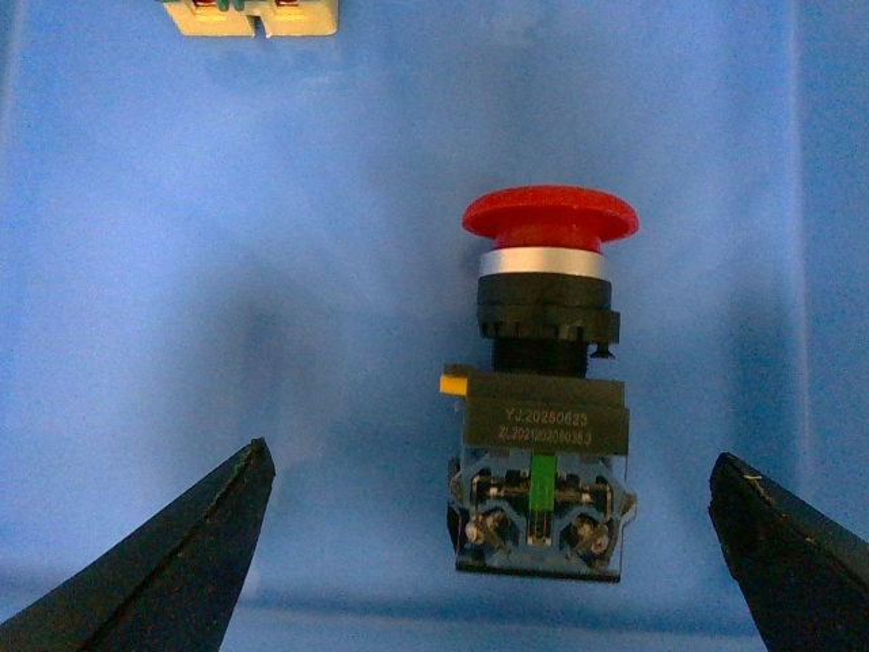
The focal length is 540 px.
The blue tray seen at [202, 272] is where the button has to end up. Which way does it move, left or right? left
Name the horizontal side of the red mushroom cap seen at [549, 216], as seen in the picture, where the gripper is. left
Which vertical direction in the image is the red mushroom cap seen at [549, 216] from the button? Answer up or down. up
